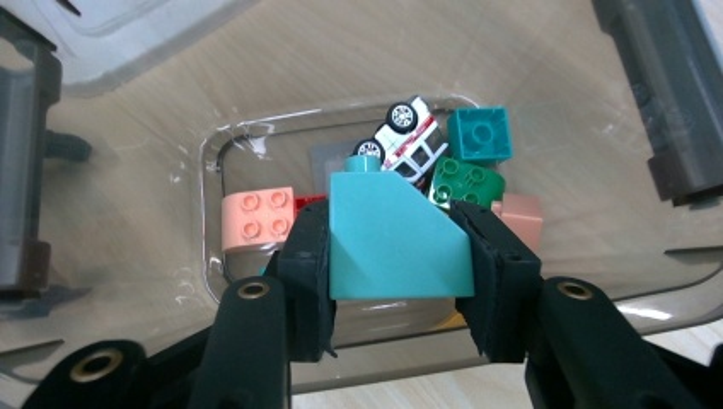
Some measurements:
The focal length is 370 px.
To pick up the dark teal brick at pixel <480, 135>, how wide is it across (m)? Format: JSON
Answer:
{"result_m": 0.036}
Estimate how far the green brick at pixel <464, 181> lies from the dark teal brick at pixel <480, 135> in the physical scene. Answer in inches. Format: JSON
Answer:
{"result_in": 1.2}
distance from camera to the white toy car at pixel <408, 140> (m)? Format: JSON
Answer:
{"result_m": 0.203}
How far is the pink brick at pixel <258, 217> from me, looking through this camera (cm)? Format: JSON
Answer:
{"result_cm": 21.2}
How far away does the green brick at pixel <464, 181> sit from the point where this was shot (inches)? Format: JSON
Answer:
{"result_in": 8.6}
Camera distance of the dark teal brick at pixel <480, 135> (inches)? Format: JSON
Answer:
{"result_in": 8.9}
